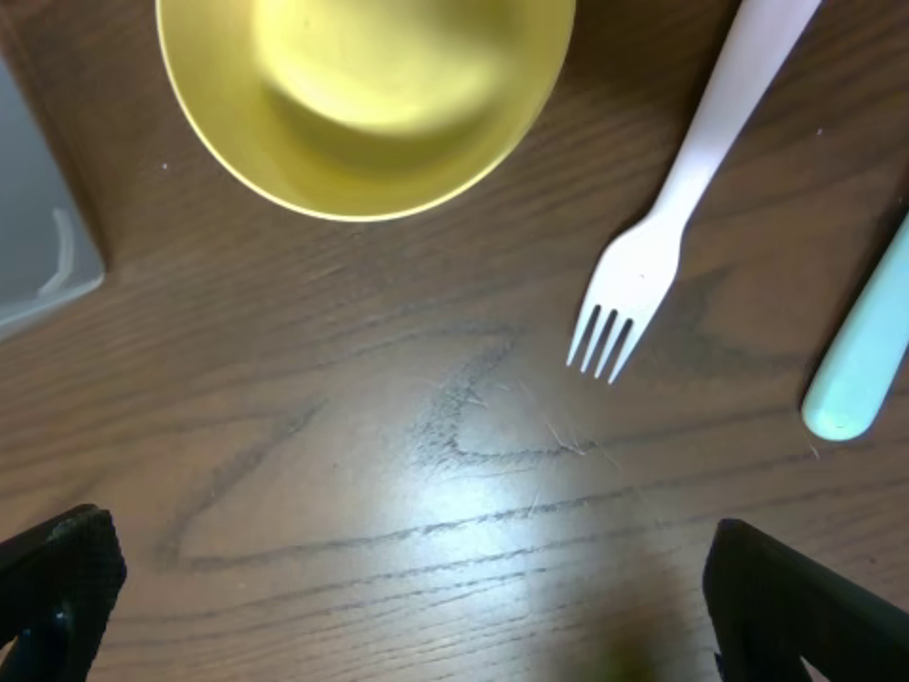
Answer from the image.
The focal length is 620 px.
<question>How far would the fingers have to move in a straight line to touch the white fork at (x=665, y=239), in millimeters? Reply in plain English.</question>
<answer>Measured from the fingertips, the white fork at (x=665, y=239) is 159 millimeters away.</answer>
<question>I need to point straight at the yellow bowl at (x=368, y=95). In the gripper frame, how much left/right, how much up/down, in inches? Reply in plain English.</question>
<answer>To line the gripper up with the yellow bowl at (x=368, y=95) in its own frame, it should move 0.5 inches to the left and 2.3 inches up.</answer>
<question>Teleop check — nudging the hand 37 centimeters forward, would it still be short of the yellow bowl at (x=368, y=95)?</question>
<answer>No</answer>
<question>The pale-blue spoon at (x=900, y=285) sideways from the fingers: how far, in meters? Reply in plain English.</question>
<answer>With respect to the gripper tips, the lateral displacement of the pale-blue spoon at (x=900, y=285) is 0.162 meters to the right.</answer>
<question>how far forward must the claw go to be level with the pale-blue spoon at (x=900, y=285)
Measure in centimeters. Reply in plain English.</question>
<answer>The remaining forward travel before the fingers are even with the pale-blue spoon at (x=900, y=285) is 11.7 centimeters.</answer>
